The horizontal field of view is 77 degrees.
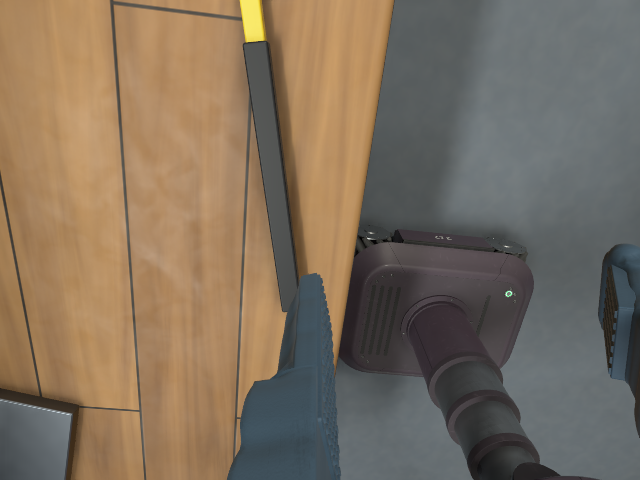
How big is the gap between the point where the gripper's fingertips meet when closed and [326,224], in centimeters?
15.7

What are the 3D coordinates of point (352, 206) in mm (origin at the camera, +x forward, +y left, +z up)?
(346, -28, 29)

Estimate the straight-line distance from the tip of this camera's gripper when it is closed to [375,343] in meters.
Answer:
0.971

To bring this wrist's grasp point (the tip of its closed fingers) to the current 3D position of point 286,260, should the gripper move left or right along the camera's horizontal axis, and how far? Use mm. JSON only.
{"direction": "left", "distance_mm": 32}

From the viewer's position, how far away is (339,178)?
337 mm

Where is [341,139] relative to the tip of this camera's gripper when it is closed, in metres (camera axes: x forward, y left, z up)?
(0.123, -0.013, 0.112)

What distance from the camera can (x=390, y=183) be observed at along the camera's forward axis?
1159 mm

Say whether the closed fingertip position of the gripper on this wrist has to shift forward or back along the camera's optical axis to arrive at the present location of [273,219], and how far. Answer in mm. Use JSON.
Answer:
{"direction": "forward", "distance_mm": 129}

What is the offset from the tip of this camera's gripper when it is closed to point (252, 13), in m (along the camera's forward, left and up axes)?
(0.076, 0.050, 0.187)

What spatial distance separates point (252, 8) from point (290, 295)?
223 mm

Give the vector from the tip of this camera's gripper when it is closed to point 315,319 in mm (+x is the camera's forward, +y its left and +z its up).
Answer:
(-45, 5, 1)

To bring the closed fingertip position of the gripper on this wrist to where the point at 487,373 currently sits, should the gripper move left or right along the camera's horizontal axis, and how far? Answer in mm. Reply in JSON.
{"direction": "right", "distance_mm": 342}

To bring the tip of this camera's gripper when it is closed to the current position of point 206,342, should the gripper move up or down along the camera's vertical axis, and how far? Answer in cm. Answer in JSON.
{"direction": "down", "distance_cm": 6.9}

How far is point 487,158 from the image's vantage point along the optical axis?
1137 mm

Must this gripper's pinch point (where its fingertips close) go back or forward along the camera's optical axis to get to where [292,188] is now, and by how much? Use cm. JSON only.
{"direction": "forward", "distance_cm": 13.8}

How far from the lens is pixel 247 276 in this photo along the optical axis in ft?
1.212

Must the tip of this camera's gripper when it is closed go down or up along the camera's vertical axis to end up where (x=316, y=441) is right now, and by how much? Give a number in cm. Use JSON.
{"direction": "down", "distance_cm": 2.0}

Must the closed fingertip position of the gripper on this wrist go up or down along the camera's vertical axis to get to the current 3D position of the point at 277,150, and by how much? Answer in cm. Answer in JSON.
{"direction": "up", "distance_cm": 10.0}
